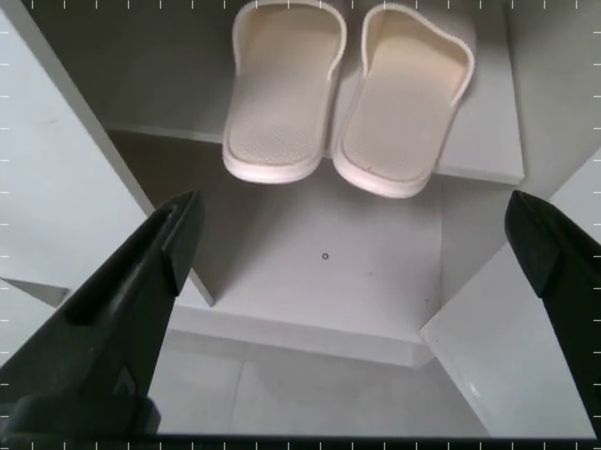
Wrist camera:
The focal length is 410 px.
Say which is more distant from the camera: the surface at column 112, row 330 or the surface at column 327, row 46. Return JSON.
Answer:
{"estimate": "surface at column 327, row 46"}
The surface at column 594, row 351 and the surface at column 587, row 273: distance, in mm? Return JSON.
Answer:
{"estimate_mm": 17}
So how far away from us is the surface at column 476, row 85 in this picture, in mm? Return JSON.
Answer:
{"estimate_mm": 319}
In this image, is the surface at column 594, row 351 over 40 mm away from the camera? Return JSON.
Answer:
{"estimate": true}
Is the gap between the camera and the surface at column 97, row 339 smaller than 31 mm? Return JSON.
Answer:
{"estimate": false}
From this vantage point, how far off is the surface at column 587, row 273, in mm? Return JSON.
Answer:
{"estimate_mm": 84}
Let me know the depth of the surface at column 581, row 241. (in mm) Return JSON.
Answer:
{"estimate_mm": 91}
